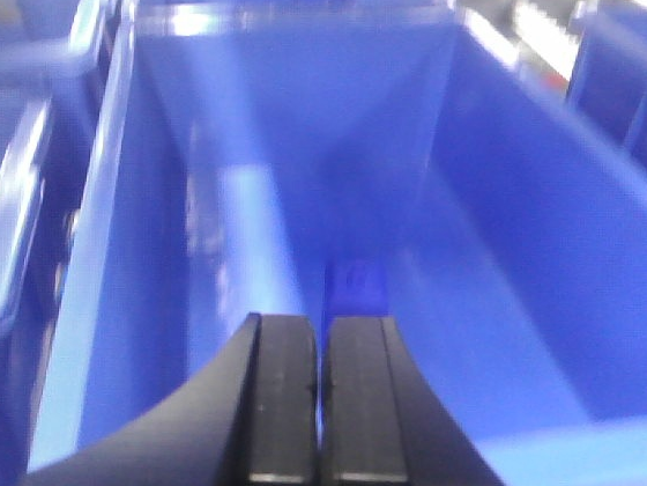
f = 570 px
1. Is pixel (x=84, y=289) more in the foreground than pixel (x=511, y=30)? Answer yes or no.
Yes.
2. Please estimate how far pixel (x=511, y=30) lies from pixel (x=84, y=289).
Roughly 986mm.
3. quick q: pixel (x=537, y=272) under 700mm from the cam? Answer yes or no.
Yes.
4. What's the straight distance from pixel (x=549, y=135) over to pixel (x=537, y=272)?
Roughly 109mm.
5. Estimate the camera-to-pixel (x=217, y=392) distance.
Roughly 88mm.
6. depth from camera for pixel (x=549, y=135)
Roughly 440mm.
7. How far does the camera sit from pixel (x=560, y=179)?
Roughly 430mm.
